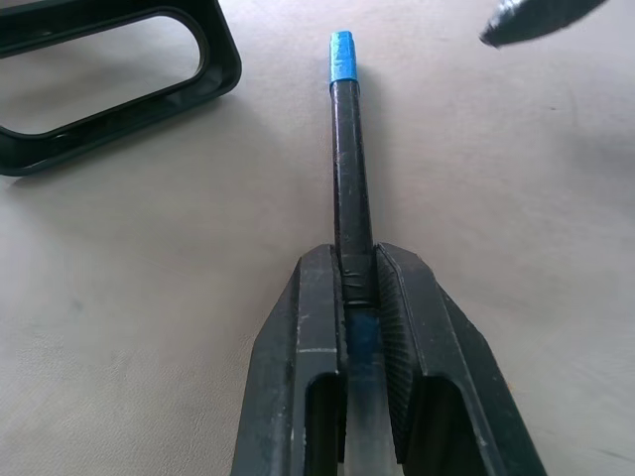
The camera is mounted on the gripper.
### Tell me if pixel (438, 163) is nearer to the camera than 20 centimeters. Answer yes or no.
Yes.

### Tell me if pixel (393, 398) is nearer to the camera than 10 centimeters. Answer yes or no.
Yes.

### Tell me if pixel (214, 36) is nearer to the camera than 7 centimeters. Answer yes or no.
No.

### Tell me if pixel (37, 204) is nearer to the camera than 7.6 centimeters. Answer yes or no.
No.

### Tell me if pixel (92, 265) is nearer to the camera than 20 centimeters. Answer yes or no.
Yes.

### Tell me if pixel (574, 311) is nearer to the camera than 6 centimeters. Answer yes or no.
No.

